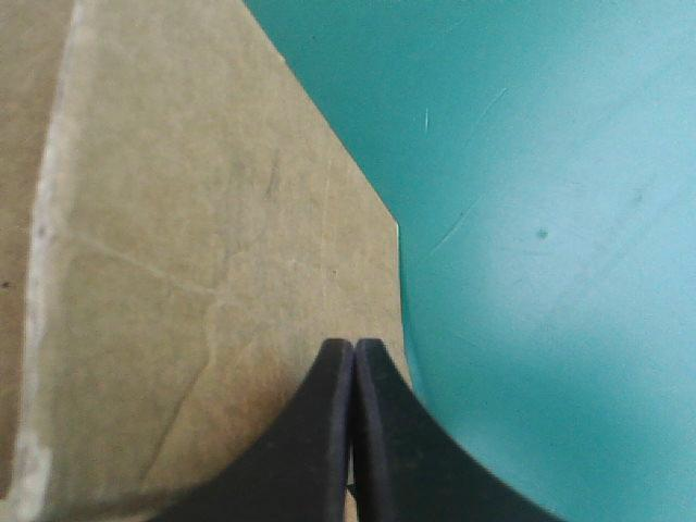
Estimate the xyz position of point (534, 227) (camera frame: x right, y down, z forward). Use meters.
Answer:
(0.078, -0.003, 0.225)

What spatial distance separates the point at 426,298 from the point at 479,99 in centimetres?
9.3

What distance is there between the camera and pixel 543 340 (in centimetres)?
21.6

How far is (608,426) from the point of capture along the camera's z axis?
0.665ft

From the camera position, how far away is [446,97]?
0.25 m

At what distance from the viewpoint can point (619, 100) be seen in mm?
221

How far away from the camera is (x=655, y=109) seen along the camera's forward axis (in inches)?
8.48

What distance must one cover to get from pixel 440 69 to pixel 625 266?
11.9cm

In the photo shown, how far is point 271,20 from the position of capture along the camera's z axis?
0.30 m

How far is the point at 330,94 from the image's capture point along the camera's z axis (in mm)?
274

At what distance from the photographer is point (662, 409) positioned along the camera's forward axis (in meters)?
0.20

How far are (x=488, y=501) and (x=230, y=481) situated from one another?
0.103 feet

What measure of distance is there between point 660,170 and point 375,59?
0.448ft

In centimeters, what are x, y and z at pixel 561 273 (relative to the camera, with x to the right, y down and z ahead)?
(8.7, 1.5, 21.8)

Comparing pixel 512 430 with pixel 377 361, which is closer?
pixel 377 361

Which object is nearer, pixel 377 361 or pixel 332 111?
pixel 377 361
